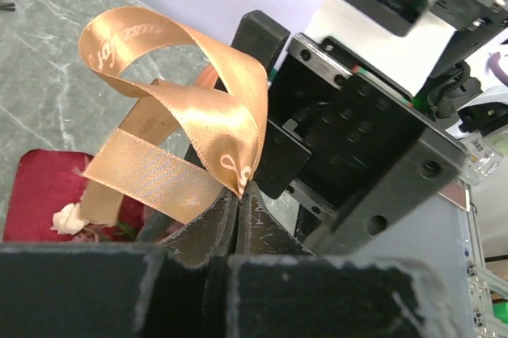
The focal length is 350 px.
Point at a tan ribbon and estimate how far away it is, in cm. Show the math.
Position in the image: (133, 170)
Opposite edges: (172, 20), (175, 218)
Size in the image = √((175 - 172)² + (218 - 20)²) = 198 px
Actual size ≈ 8.8 cm
Depth = focal length · actual size / size in the image = 350 · 8.8 / 198 = 15.6 cm
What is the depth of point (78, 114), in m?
0.58
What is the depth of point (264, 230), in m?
0.09
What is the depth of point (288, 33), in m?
0.15
